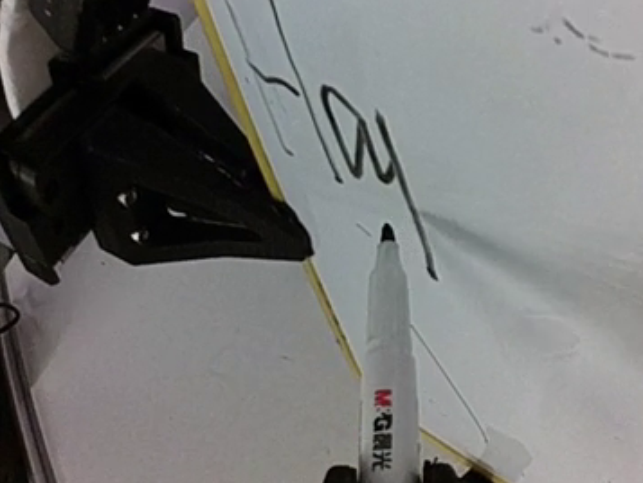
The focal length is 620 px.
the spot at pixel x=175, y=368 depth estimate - 15.0 inches
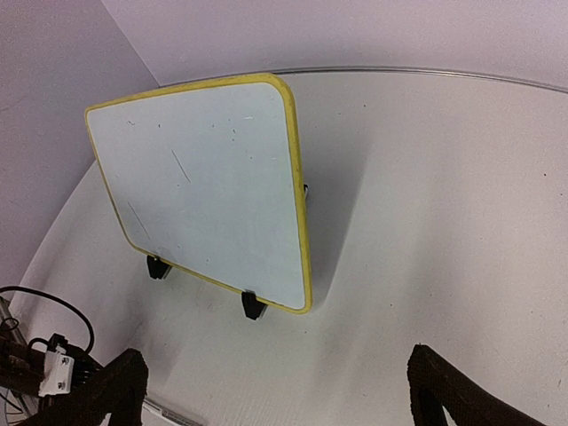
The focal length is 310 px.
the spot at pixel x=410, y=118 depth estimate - 15.7 inches
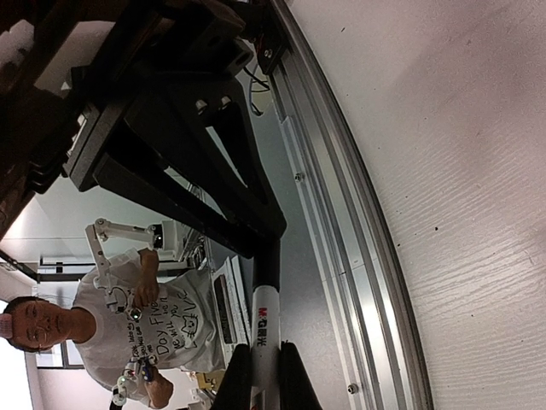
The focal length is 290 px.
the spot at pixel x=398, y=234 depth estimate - 9.2 inches
